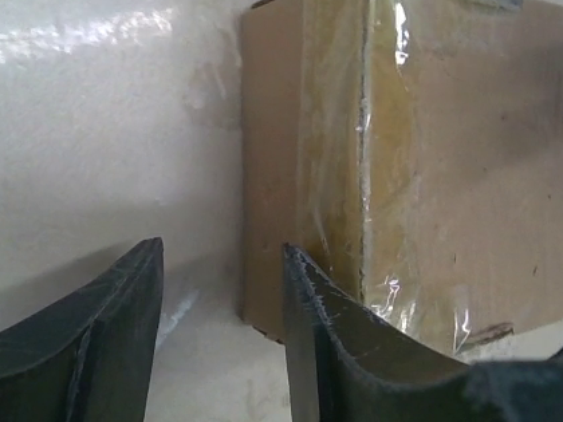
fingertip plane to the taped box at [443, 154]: 23mm
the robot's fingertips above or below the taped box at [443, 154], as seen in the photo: below
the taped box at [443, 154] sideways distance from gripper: 64mm right
